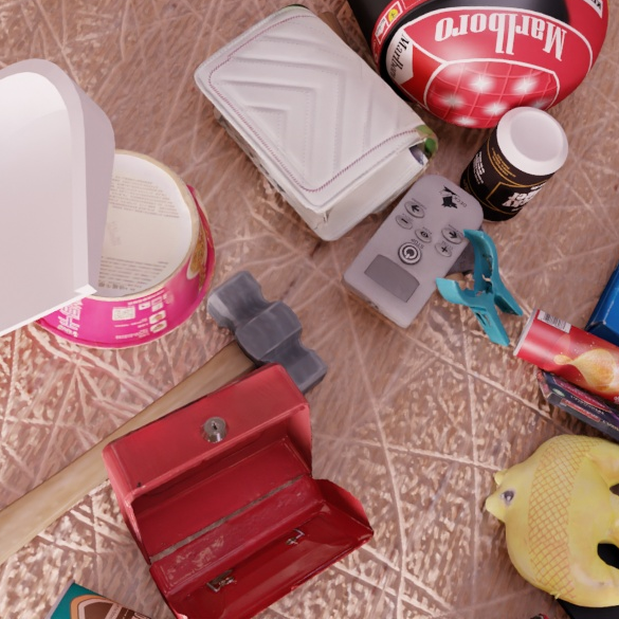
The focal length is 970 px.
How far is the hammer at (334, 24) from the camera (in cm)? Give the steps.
Edges: (333, 13), (462, 275)
True size across the line of sight ≈ 29.2 cm
Size in the image = √((462 - 333)² + (275 - 13)²) = 292 px
Distance from the camera = focal length · true size / size in the image = 970 · 29.2 / 292 = 97.0 cm
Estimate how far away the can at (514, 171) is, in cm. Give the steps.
Edges: (554, 118), (478, 201)
True size across the line of sight ≈ 11.1 cm
Size in the image = √((554 - 478)² + (201 - 118)²) = 113 px
Distance from the camera = focal length · true size / size in the image = 970 · 11.1 / 113 = 95.3 cm
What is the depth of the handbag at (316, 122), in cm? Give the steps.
Edges: (242, 33), (390, 202)
True size across the line of sight ≈ 21.0 cm
Size in the image = √((390 - 242)² + (202 - 33)²) = 225 px
Distance from the camera = focal length · true size / size in the image = 970 · 21.0 / 225 = 90.5 cm
